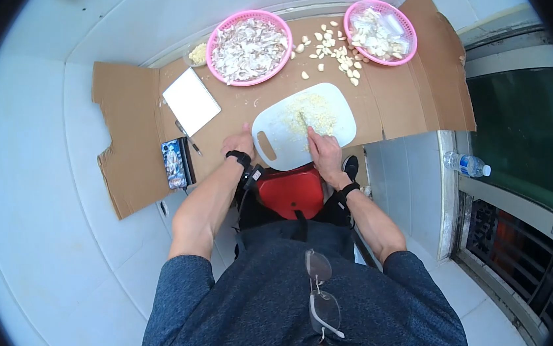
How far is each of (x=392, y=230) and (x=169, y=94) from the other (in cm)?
79.3

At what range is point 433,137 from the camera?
22.55 inches

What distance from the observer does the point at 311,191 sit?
3.146 feet

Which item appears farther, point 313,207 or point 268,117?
point 313,207

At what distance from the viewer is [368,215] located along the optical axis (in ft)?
1.463

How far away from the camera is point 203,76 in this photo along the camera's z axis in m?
0.593

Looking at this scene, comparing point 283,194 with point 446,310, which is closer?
point 446,310

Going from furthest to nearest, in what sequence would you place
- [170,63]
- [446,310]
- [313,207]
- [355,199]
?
[313,207], [170,63], [355,199], [446,310]

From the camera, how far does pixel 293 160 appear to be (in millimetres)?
632

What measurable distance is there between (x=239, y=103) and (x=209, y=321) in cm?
57.7

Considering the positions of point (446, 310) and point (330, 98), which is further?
point (330, 98)

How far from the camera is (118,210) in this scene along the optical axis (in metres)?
0.413

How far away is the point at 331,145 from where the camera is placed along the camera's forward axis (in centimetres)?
55.0

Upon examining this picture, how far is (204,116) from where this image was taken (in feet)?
2.010

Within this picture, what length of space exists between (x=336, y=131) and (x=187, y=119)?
1.595 ft

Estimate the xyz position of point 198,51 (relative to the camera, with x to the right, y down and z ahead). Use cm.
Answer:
(-25.7, -40.5, 54.5)

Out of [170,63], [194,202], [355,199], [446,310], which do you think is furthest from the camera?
[170,63]

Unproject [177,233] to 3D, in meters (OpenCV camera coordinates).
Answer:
(-0.160, 0.095, 0.286)

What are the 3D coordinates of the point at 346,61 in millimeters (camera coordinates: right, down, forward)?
(226, -366, 560)

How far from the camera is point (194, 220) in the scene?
300 millimetres

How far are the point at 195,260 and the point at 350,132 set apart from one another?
0.558 m

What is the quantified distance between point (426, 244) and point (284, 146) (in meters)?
0.813

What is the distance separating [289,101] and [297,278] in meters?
0.493
